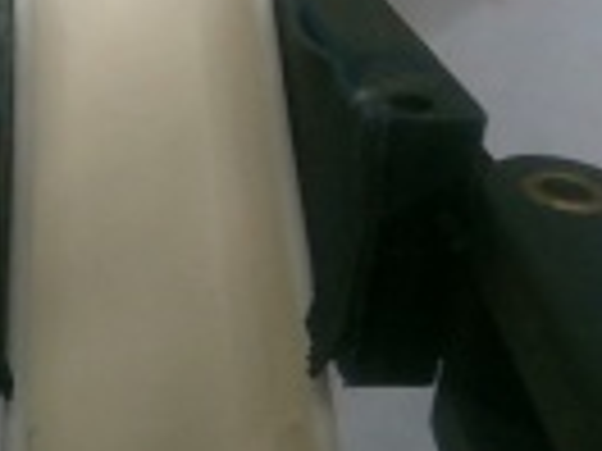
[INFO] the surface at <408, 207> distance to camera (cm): 8.1
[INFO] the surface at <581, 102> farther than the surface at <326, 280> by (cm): 11.5
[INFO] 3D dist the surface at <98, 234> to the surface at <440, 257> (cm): 3.6
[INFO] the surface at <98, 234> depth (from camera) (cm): 10.1
